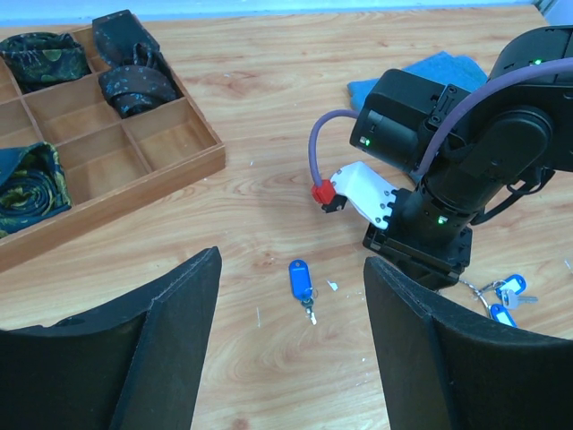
how far ahead along the gripper direction is the blue-tagged key located at (498, 313)
Answer in cm.
That'd be 10.6 cm.

Could you work out how far sideways the hand has to go to line up with the blue-tagged key located at (498, 313), in cm?
It comes to 24.9 cm right.

